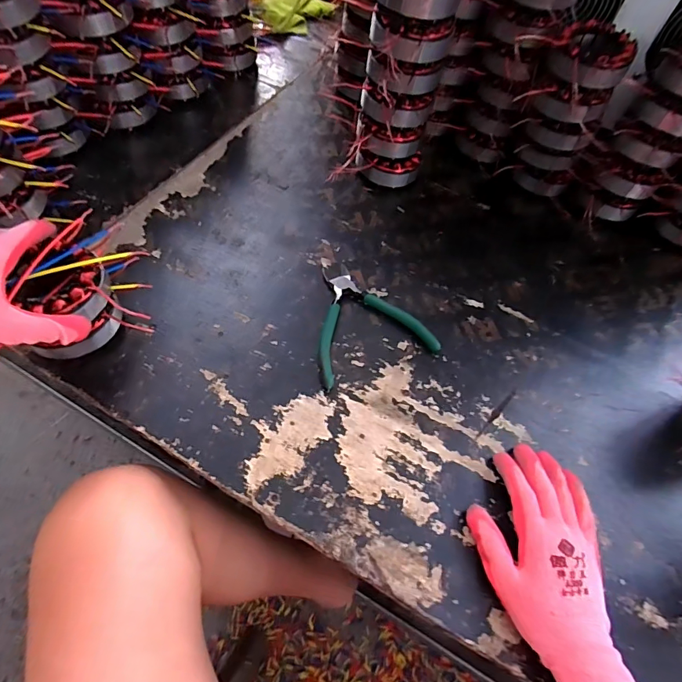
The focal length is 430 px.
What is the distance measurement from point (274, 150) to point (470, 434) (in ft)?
1.489

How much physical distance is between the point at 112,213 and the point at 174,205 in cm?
7.1

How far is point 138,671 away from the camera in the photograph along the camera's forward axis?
327 mm

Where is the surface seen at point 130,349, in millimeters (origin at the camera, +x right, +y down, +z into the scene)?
(-209, 8, 424)

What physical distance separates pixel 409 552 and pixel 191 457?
20.4cm

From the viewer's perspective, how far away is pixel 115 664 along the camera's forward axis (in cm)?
32.1

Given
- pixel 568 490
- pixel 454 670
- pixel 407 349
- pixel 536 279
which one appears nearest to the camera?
pixel 568 490

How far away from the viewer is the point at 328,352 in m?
0.445

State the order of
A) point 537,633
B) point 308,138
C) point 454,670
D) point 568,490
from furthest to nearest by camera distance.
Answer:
1. point 454,670
2. point 308,138
3. point 568,490
4. point 537,633

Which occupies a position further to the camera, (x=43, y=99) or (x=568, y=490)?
(x=43, y=99)

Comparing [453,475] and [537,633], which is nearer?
[537,633]

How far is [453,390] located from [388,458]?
0.340 ft

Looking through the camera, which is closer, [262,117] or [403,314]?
[403,314]

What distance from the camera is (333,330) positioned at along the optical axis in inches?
18.03

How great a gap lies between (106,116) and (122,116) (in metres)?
0.027

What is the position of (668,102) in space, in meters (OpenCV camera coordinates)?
(0.379, -0.276, 0.496)

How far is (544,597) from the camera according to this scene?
0.317 m

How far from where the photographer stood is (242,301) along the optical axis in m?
0.472

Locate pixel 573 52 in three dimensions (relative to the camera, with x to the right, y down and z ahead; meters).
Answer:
(0.253, -0.313, 0.466)

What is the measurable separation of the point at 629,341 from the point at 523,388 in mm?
163

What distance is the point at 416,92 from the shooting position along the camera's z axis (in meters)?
0.487

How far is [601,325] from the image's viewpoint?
0.514 m

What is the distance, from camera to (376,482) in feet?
1.269
